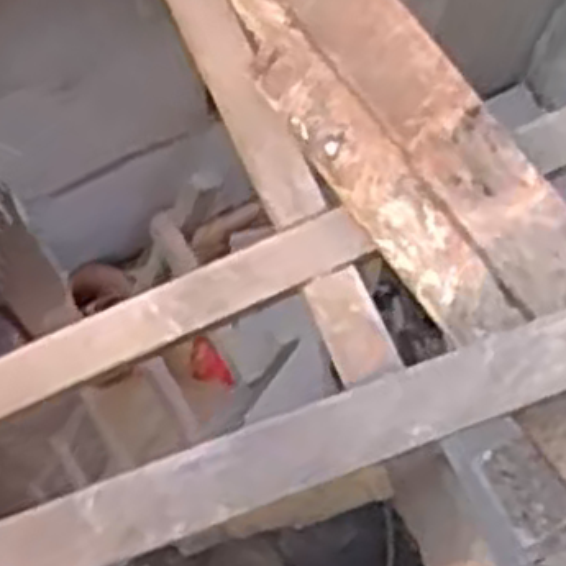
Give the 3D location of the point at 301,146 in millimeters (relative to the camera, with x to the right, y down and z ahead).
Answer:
(18, -139, 1229)

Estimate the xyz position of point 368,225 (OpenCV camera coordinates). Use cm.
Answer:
(8.6, -5.8, 122.2)

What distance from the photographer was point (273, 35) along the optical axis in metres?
1.240

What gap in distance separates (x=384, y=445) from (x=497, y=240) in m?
0.262

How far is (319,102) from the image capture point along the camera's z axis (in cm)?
124.0

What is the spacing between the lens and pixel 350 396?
1072 mm

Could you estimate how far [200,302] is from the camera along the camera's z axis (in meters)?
1.228

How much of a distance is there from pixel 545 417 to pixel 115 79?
1.061m

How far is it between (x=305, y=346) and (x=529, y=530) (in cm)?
59.2

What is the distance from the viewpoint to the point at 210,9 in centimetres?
126.9

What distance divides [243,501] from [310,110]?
43.1 centimetres

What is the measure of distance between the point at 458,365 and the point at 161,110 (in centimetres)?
109.0

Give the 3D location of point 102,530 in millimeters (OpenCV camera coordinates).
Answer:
(-156, 214, 1027)

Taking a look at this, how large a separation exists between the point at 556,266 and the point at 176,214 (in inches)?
47.34

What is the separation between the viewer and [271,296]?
1229mm

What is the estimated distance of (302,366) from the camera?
85.11 inches

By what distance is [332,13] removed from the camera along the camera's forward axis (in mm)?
1221

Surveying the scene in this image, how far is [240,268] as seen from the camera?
123.8 cm
